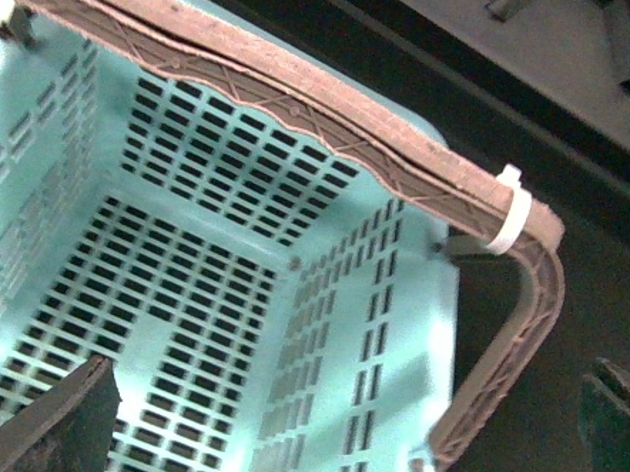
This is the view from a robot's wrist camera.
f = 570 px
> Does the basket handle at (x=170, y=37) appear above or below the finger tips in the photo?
above
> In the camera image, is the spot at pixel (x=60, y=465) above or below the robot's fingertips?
below
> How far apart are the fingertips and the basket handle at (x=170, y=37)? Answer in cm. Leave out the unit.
15.3
